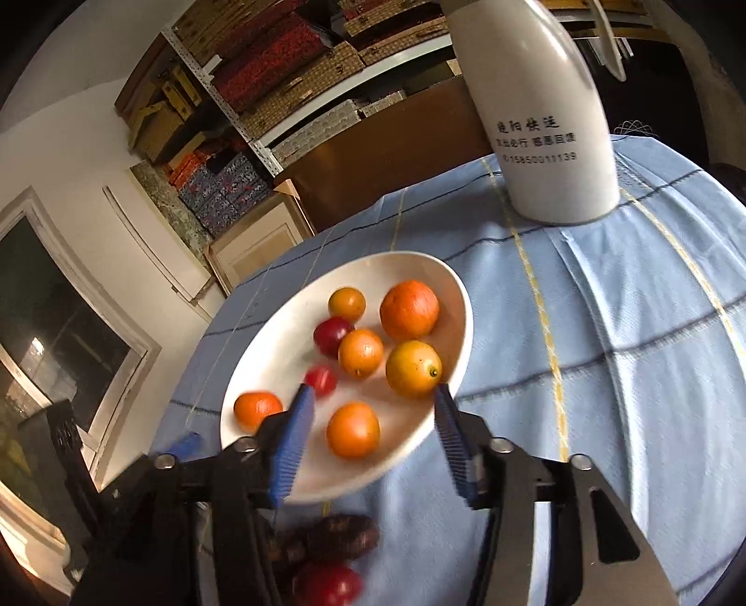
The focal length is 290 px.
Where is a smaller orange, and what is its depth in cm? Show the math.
Location: (361, 350)
Opposite edges: (344, 336), (377, 369)
Apparent size = √((377 − 344)² + (369 − 336)²) = 47 px
Actual size ≈ 3.5 cm
Distance = focal length × actual size / apparent size = 290 × 3.5 / 47 = 21.6 cm
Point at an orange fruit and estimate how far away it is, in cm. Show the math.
Location: (410, 308)
Opposite edges: (380, 316), (439, 304)
Apparent size = √((439 − 380)² + (316 − 304)²) = 60 px
Actual size ≈ 4.5 cm
Distance = focal length × actual size / apparent size = 290 × 4.5 / 60 = 21.8 cm
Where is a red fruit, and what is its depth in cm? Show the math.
Location: (330, 333)
Opposite edges: (321, 351), (341, 317)
Apparent size = √((341 − 321)² + (351 − 317)²) = 39 px
Actual size ≈ 3.4 cm
Distance = focal length × actual size / apparent size = 290 × 3.4 / 39 = 25.3 cm
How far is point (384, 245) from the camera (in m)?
0.39
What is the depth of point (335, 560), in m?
0.12
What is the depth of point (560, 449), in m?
0.12
